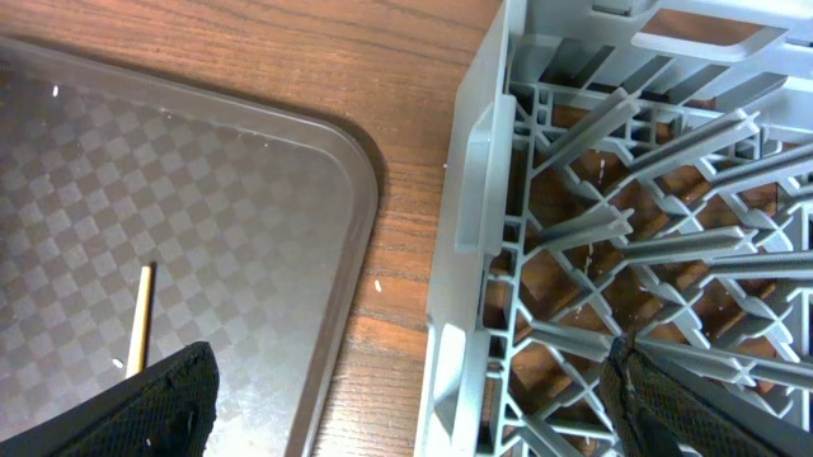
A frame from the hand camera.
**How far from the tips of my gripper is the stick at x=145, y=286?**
212 millimeters

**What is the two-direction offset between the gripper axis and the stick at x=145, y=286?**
left 153 millimeters and down 62 millimeters

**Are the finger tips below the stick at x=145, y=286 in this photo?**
yes

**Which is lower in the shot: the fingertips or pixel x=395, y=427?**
pixel x=395, y=427

